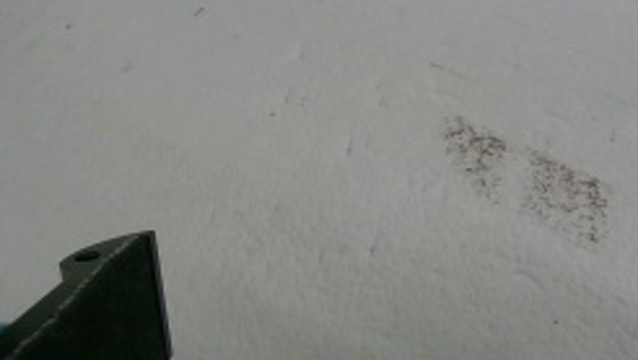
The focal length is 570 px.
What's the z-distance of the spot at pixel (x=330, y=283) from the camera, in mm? 143 mm
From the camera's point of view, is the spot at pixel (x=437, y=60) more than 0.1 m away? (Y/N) Y
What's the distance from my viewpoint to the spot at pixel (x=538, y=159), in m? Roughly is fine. 0.16 m
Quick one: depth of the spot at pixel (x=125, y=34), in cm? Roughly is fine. 20 cm
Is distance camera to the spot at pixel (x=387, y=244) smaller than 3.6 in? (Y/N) N
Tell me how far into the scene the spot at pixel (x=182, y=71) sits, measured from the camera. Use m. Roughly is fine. 0.19 m
